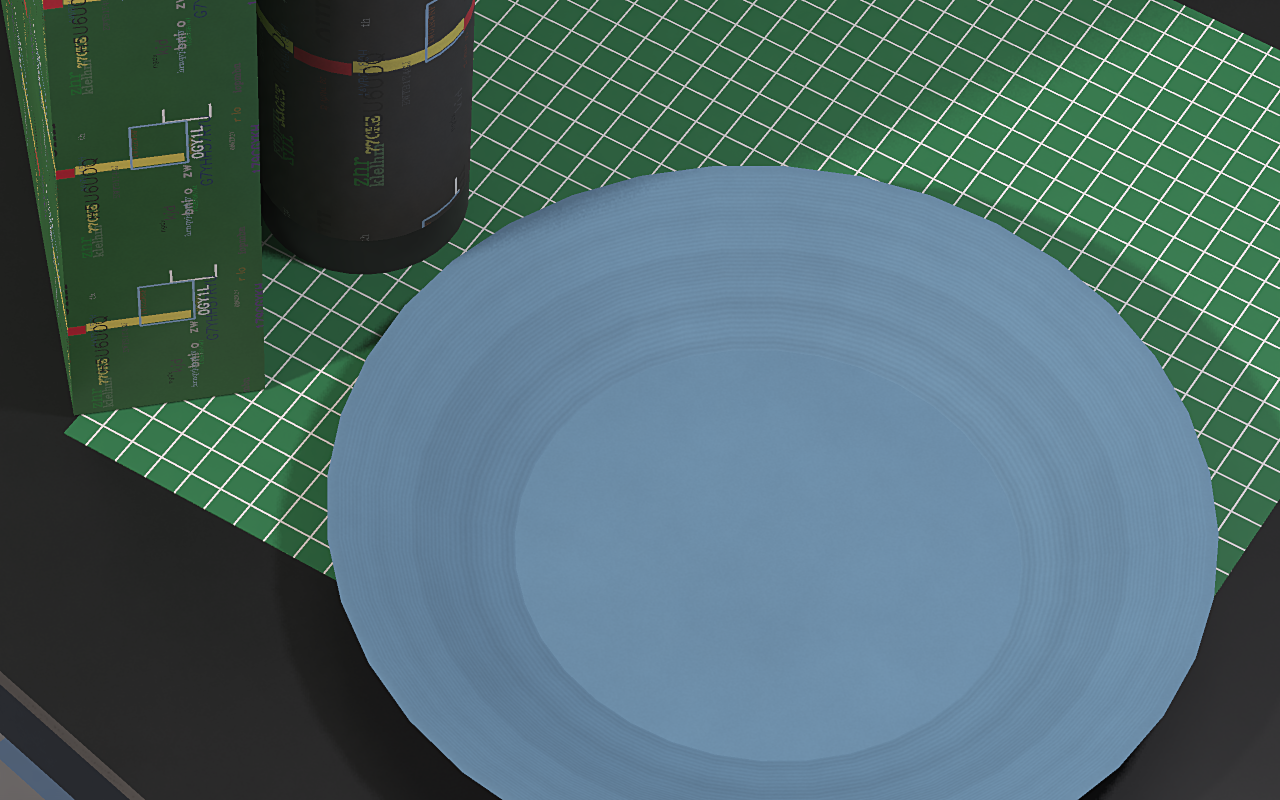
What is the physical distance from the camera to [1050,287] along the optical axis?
1.342 m

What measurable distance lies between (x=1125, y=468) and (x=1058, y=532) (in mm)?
26

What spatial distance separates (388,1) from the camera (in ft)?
4.173

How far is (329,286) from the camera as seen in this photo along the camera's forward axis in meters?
1.358

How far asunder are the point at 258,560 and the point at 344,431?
42 millimetres

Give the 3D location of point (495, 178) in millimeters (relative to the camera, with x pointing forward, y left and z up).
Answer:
(1385, 42, 64)

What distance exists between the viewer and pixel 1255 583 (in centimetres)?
131.0

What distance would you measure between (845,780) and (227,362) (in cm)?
21.1

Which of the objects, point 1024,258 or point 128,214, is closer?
point 128,214

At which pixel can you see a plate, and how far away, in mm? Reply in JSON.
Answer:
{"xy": [770, 503], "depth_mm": 1313}

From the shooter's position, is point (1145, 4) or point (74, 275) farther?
point (1145, 4)

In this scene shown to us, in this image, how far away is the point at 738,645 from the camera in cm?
128.4

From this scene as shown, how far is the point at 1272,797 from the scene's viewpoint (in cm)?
126.7

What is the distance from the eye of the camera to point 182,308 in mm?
1298

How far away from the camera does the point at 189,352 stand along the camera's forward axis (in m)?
1.313

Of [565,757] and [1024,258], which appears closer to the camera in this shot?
[565,757]

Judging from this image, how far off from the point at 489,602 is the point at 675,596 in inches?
1.99

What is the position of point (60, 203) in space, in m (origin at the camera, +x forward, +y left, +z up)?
(1.253, 0.152, 0.051)
